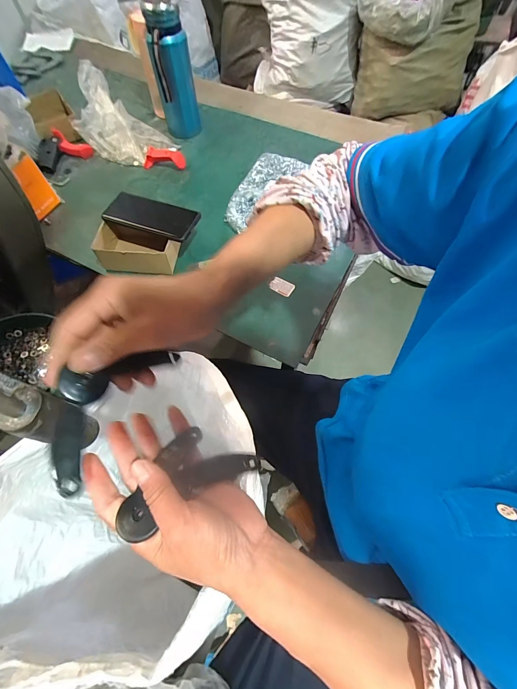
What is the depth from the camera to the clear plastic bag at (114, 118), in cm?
61.3
